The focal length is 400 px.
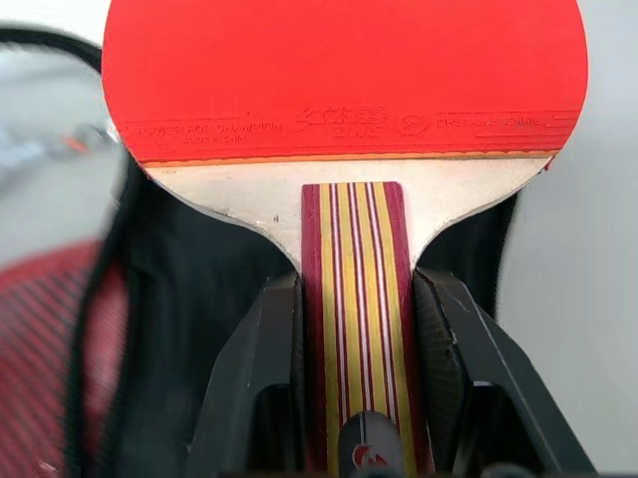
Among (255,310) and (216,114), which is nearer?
(255,310)

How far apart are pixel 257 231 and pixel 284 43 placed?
0.171ft

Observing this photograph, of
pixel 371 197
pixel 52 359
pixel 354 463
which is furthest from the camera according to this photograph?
pixel 52 359

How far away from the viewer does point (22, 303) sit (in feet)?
0.468

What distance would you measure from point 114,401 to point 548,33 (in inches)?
6.60

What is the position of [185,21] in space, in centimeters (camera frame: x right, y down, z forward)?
(-3.5, -5.9, 10.7)

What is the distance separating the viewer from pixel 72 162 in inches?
7.58

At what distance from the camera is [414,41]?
0.107m

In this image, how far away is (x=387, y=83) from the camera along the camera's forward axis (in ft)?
0.345

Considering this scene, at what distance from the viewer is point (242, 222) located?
9.8cm

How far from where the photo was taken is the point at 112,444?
117mm

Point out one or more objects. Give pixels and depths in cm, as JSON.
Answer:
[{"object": "table tennis paddle", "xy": [345, 75], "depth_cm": 10.5}]

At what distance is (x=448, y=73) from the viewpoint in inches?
4.17

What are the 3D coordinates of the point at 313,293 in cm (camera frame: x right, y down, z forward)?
(0.0, 1.2, 8.5)

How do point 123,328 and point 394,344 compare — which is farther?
point 123,328

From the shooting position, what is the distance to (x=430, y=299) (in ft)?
0.250

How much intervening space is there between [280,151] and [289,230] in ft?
0.071

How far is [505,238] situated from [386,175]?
64mm
